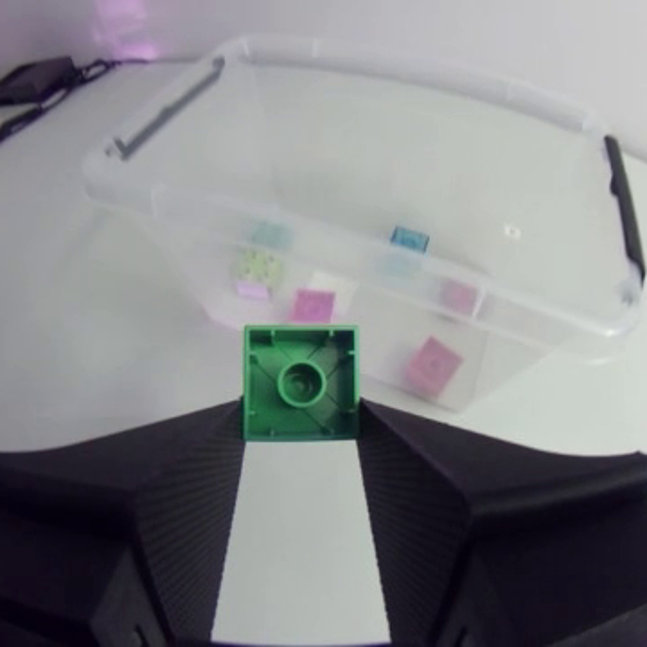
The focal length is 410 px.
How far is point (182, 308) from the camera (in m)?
0.35
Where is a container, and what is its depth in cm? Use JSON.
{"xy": [381, 178], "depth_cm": 31.5}
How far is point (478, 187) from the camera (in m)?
0.28
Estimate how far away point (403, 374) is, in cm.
26.7
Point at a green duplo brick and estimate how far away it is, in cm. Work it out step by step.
Pixel: (301, 358)
Opposite edges: (301, 327), (301, 439)
Span in pixels = 439 − 327 = 112 px
True span ≈ 3.1 cm
Depth = focal length × true span / span in pixels = 410 × 3.1 / 112 = 11.3 cm
